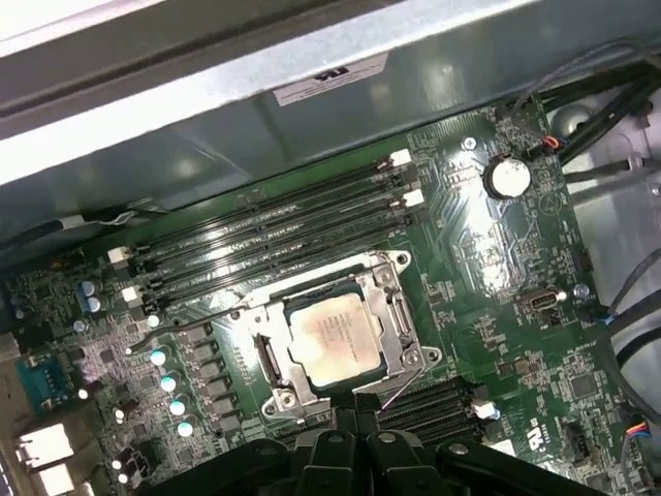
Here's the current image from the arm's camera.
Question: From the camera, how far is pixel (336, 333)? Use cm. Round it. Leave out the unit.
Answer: 22

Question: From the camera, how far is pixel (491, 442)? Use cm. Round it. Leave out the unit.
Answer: 22

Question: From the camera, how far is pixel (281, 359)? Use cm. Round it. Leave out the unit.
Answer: 22

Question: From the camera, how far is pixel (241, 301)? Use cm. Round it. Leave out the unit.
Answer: 22

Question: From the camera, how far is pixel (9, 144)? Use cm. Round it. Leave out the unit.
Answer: 7

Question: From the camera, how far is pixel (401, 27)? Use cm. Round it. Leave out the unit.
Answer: 7

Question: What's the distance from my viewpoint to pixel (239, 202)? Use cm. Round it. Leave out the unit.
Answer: 22

